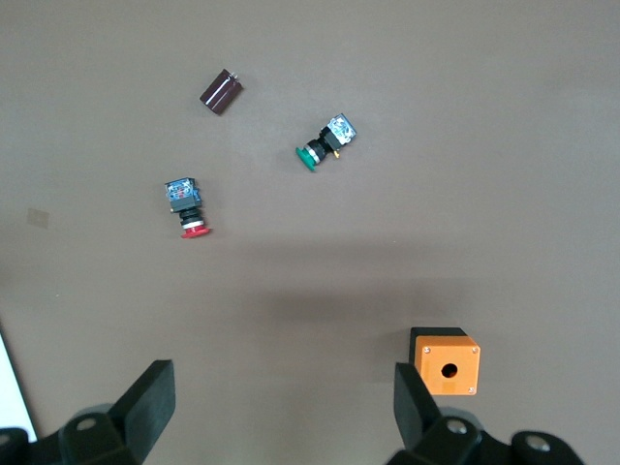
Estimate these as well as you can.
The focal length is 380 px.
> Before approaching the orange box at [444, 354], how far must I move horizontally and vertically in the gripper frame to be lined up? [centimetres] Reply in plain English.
To line the gripper up with the orange box at [444, 354] in its own frame, it should move 19.1 centimetres to the right and 14.1 centimetres down.
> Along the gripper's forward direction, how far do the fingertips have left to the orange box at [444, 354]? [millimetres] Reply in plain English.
In the gripper's forward direction, the gap from the tips to the orange box at [444, 354] measures 324 millimetres.
